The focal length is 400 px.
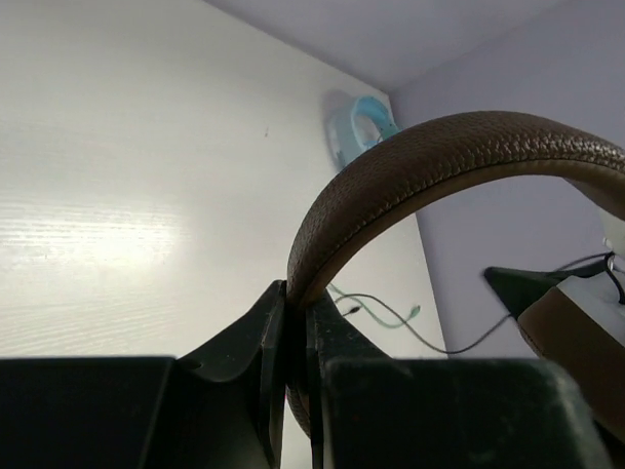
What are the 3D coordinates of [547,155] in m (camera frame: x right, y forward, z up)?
(0.058, 0.099, 0.020)

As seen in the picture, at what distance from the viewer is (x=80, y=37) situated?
0.426m

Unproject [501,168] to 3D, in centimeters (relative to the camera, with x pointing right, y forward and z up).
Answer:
(4.7, 9.9, 1.6)

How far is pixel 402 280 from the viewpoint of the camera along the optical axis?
2.703 ft

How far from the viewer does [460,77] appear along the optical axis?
88.3 cm

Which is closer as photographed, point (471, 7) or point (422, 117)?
point (471, 7)

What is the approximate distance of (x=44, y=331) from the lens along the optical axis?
33.7 cm

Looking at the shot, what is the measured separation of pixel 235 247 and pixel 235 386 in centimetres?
47.2

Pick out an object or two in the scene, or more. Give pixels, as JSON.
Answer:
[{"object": "light blue headphones", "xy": [364, 124]}]

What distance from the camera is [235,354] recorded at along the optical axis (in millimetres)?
80

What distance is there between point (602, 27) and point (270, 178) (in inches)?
25.87

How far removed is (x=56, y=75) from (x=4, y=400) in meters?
0.463

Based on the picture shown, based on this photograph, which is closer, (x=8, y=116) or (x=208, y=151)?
(x=8, y=116)

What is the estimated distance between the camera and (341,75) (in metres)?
0.832

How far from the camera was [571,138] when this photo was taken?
3.98 inches

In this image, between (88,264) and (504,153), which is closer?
(504,153)

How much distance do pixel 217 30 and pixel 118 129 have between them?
9.82 inches

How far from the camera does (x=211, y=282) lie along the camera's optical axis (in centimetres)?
47.6
